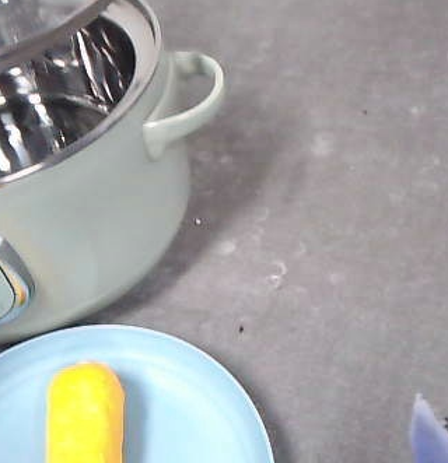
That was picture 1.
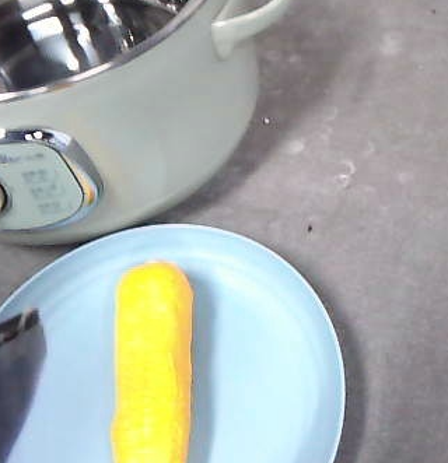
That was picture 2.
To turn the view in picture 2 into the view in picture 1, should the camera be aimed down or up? Up
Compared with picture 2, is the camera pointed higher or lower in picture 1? Higher
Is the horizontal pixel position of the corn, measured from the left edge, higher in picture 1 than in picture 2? No
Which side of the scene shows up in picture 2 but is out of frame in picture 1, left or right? Left
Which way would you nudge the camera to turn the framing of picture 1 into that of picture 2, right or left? Left
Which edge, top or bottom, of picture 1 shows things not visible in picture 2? Top
